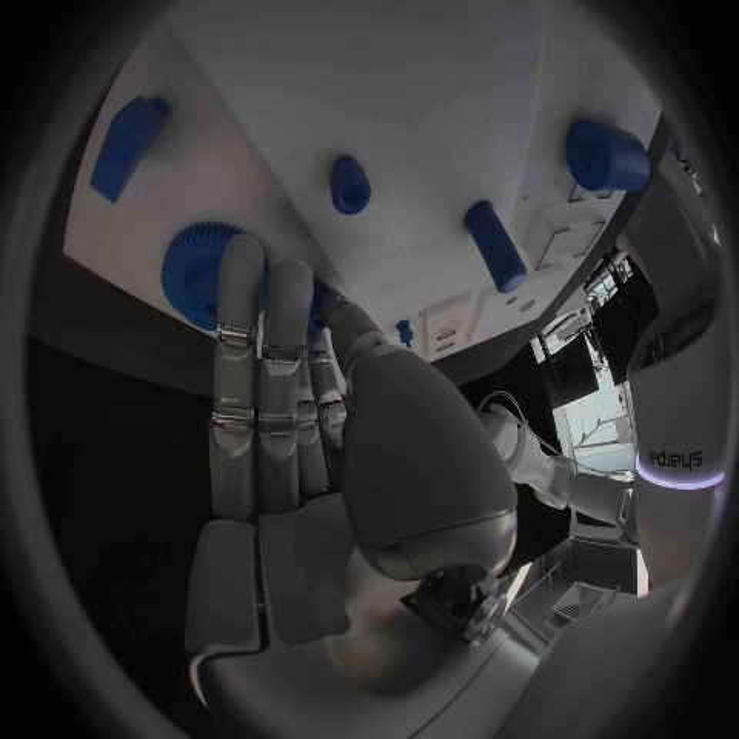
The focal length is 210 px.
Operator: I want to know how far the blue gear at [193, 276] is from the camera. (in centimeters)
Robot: about 7.5 cm
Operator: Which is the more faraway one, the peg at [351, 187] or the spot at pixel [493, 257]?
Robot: the spot at pixel [493, 257]
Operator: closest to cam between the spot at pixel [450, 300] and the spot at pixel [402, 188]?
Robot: the spot at pixel [402, 188]
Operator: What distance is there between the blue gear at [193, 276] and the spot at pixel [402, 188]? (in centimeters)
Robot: about 10.1 cm
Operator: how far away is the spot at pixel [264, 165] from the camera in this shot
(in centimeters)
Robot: about 6.1 cm
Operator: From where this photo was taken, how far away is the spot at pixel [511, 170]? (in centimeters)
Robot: about 6.6 cm
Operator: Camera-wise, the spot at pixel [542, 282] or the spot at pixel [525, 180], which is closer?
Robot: the spot at pixel [525, 180]
